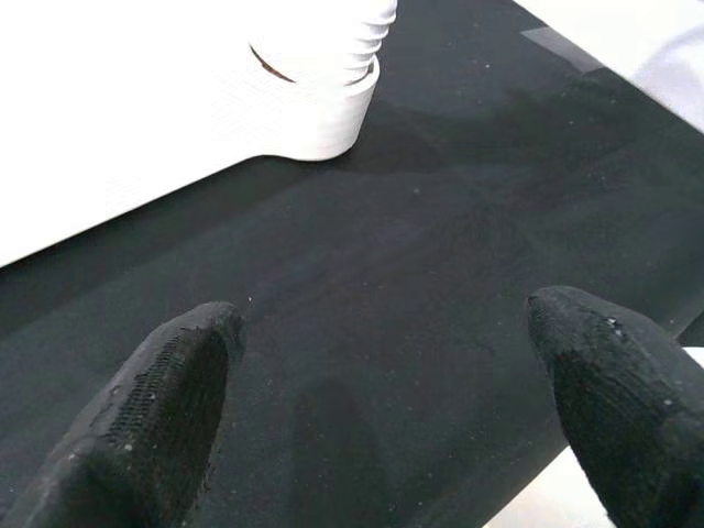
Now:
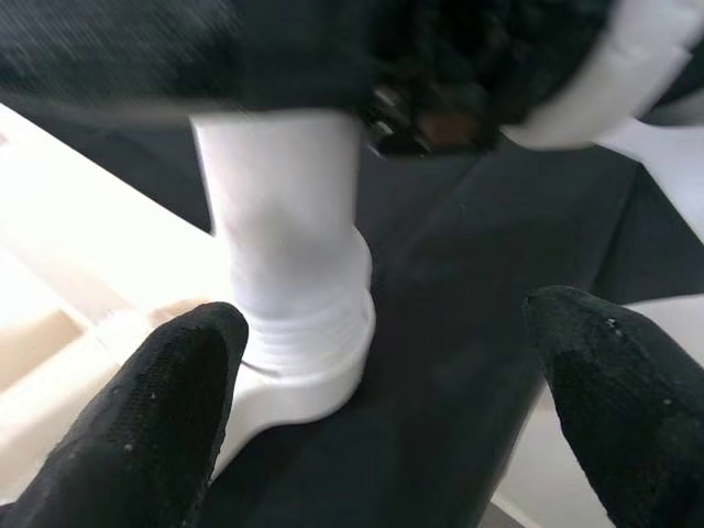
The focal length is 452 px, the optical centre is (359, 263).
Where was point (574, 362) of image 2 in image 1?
on the gripper
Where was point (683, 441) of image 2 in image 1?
on the gripper
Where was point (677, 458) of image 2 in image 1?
on the gripper
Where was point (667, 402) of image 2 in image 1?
on the gripper
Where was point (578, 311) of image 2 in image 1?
on the gripper
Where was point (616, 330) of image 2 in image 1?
on the gripper
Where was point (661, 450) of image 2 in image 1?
on the gripper
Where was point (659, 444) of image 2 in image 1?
on the gripper
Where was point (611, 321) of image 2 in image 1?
on the gripper
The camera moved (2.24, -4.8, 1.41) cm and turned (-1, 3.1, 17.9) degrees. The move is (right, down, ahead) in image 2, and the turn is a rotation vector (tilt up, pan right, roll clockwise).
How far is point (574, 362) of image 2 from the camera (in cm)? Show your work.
In image 1: it moves with the camera, so can't triangulate
Depth ~ 8.1 cm
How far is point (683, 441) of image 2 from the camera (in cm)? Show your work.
In image 1: it moves with the camera, so can't triangulate
Depth ~ 6.1 cm
